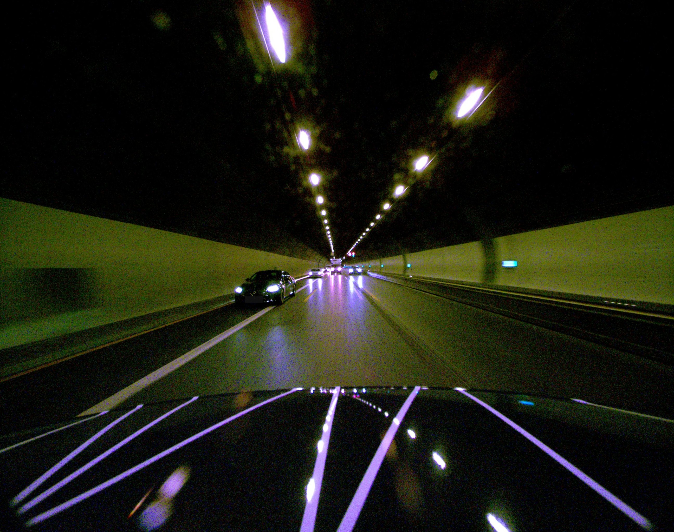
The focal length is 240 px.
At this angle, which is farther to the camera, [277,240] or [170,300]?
[277,240]

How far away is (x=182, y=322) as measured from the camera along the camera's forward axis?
773 cm

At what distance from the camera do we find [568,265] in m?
10.3

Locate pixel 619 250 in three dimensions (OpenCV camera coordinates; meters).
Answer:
(10.04, -0.66, 8.45)

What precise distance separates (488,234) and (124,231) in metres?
18.1

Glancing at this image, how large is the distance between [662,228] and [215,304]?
1630cm

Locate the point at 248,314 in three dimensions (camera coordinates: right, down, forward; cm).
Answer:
(-332, 170, 872)

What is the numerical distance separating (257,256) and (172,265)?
9782 millimetres

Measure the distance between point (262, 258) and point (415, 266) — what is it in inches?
783

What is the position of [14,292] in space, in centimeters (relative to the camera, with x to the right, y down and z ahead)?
(-675, 50, 493)

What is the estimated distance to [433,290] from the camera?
11709 mm

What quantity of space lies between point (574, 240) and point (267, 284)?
13.1 meters

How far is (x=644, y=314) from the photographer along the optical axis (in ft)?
21.4

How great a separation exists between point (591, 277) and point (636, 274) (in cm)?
142

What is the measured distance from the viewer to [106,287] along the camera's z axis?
6875 mm

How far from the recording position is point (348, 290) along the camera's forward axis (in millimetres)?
16062

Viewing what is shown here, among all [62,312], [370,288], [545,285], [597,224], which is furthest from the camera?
[370,288]

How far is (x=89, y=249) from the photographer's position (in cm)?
643

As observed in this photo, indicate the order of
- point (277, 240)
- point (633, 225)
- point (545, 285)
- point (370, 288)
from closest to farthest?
point (633, 225) < point (545, 285) < point (370, 288) < point (277, 240)

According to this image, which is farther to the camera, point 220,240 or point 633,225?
point 220,240

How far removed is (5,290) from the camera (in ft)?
15.8

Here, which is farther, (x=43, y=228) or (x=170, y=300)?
(x=170, y=300)

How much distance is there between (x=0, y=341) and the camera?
15.0 feet
